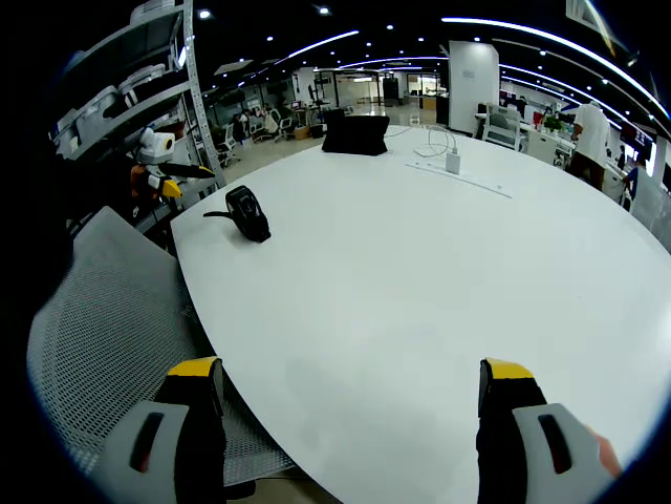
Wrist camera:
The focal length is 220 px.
[request] Can you tell how far the spot at (259, 122) is from the camera?
[reply] about 454.5 centimeters
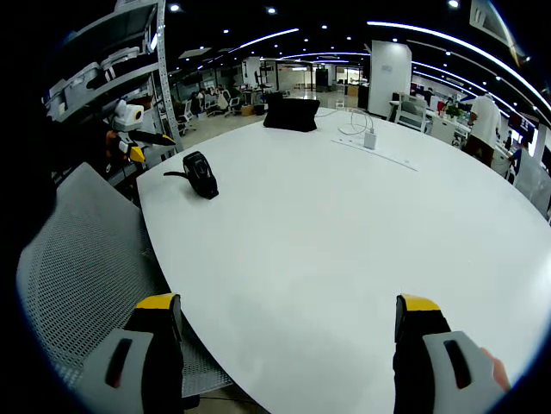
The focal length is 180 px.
[request] Can you tell how far the spot at (289, 213) is from the camera?
[reply] about 30.8 centimeters
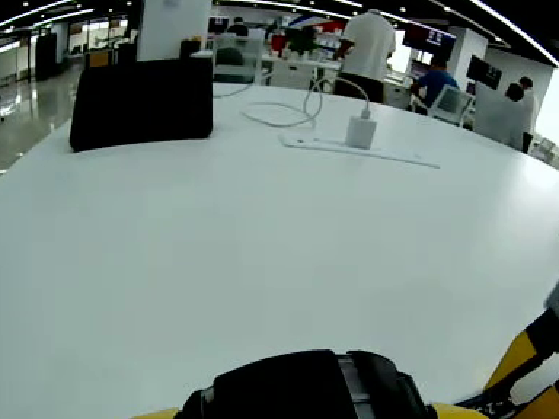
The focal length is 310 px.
[request] Can you tell how far the spot at (325, 70) is from the camera?
[reply] about 313.8 centimeters
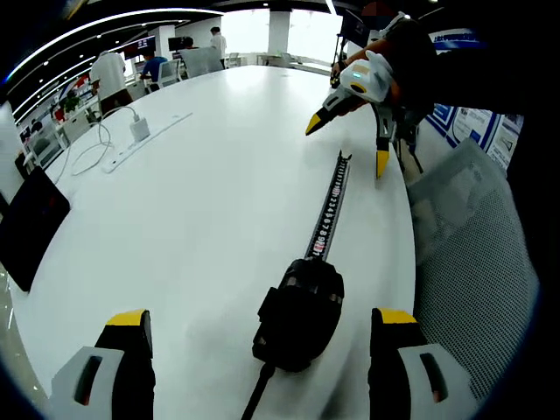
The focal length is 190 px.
[request] Can you tell how far the spot at (374, 267) is from the camera?
[reply] about 20.2 centimeters
